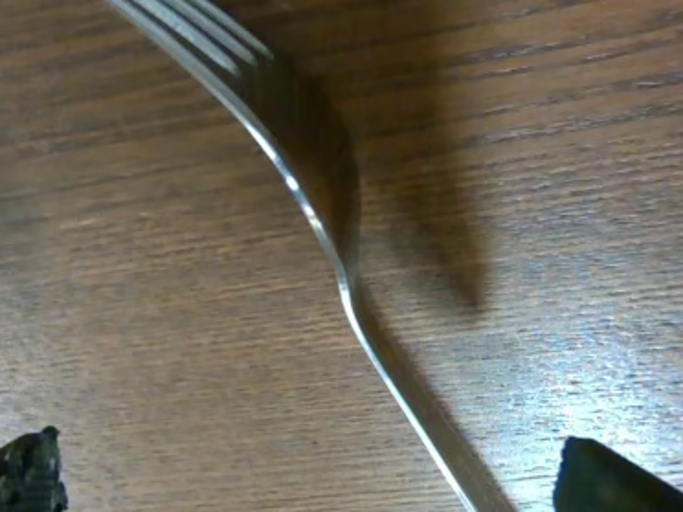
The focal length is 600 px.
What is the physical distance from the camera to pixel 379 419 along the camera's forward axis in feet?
0.422

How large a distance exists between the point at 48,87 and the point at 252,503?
0.100 m

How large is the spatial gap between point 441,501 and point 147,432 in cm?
6.8

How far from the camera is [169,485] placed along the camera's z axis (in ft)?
0.451

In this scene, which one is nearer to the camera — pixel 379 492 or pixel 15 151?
pixel 15 151

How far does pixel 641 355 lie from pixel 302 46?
88 mm

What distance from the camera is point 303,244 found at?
0.116 m

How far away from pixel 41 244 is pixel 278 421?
2.45 inches

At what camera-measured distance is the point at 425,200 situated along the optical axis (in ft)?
0.366

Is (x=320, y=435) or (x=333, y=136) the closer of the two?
(x=333, y=136)

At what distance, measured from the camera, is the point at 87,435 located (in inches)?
5.26

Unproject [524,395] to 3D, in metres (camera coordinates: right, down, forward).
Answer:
(0.037, 0.029, 0.125)

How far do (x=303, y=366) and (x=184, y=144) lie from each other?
5.1 cm

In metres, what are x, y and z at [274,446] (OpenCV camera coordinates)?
(-0.015, 0.042, 0.132)

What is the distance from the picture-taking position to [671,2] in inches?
3.89

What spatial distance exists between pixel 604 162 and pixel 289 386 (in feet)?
0.247

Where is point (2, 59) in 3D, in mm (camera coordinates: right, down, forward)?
(-63, -36, 105)

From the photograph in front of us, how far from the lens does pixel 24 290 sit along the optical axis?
0.122 m

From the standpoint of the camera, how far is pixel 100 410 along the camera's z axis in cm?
13.1

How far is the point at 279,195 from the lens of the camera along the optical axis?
11.2 centimetres

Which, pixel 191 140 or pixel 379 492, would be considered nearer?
pixel 191 140
